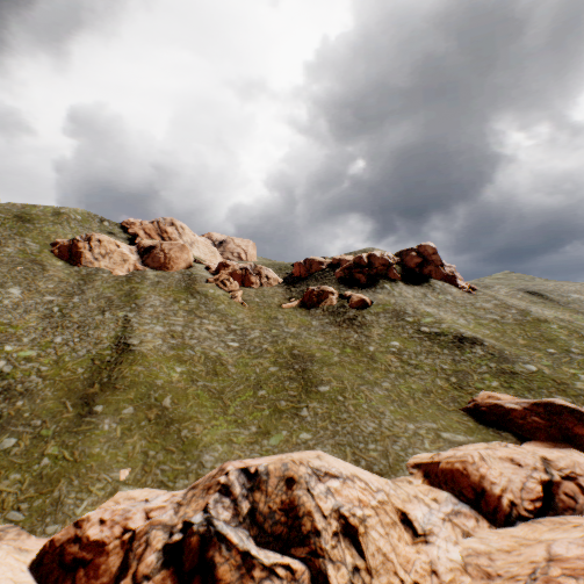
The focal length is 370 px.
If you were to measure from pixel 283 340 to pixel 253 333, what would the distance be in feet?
15.6

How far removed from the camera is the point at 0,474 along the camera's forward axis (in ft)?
87.7

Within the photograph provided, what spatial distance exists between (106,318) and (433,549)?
4451 cm

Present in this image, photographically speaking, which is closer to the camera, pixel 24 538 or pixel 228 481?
pixel 228 481

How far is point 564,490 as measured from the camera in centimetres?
2440

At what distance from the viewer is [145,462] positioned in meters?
28.4

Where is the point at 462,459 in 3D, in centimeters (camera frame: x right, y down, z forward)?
(1124, 1098, 2557)

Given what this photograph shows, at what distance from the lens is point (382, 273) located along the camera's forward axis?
216 ft

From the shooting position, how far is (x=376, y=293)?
62.2 metres

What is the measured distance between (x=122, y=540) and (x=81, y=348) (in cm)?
3012

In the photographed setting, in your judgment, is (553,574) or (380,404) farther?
(380,404)

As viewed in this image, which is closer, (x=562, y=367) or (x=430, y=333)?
(x=562, y=367)

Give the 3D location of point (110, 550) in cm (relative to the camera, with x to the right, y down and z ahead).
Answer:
(-840, 1192, 1788)

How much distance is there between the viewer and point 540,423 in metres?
32.5

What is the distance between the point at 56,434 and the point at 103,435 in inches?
146

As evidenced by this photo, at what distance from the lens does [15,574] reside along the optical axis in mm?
17547

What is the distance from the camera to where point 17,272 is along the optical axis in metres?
57.2

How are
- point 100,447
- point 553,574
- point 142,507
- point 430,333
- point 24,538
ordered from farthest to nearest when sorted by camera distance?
point 430,333, point 100,447, point 24,538, point 142,507, point 553,574

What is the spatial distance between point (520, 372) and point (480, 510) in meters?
22.7

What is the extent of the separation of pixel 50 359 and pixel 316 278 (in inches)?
1753

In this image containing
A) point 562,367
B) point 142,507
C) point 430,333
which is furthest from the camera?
point 430,333

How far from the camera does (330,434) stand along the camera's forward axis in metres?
31.5

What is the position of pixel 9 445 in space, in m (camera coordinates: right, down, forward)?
(-21.93, 11.84, 29.31)
